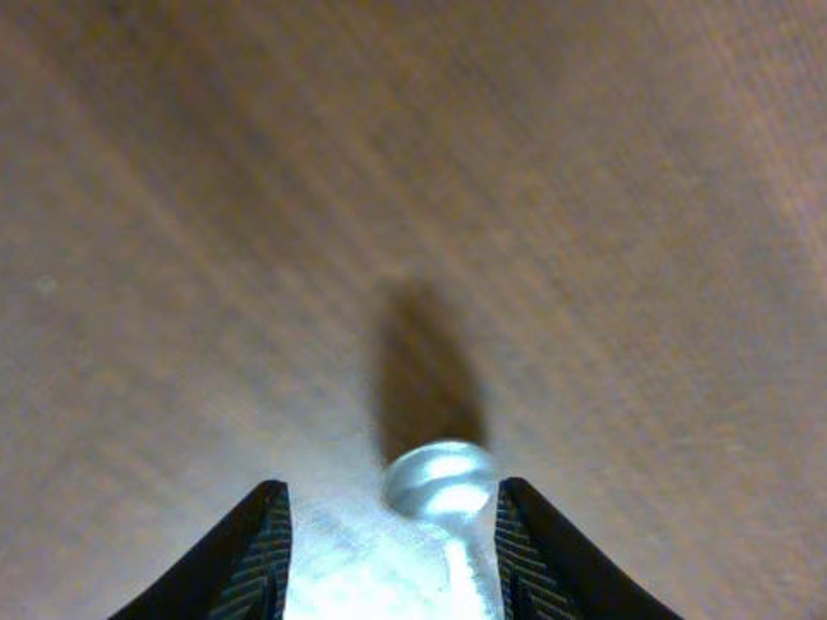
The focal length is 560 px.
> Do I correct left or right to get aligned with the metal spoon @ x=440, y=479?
right
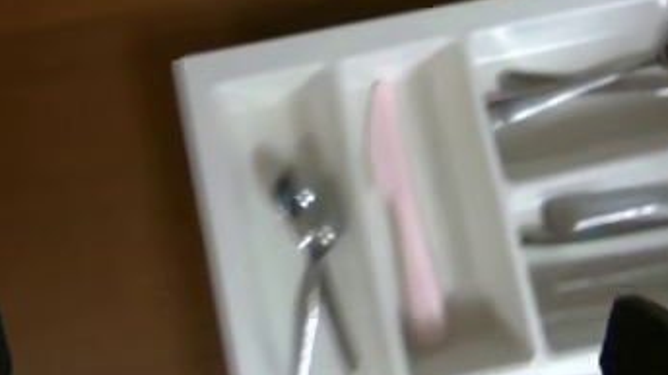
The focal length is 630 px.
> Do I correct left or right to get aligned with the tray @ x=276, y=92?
left
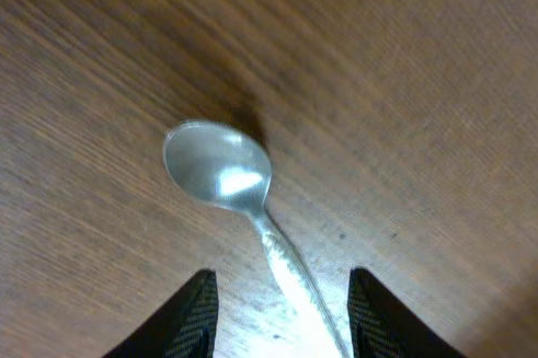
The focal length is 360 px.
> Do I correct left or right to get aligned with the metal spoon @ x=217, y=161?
left
